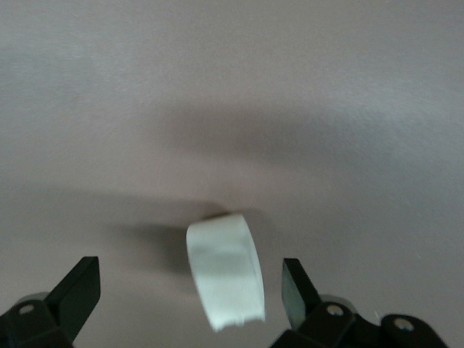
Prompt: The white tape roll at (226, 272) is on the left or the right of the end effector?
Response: right

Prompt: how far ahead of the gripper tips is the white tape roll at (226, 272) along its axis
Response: 0.7 cm

